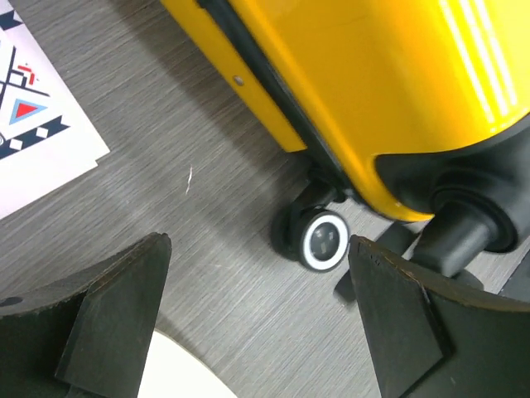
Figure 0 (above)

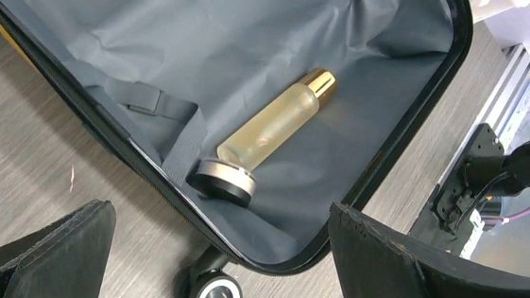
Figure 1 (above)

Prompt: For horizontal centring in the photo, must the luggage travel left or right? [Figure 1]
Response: Right.

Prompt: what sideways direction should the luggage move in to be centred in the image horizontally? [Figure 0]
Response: Left.

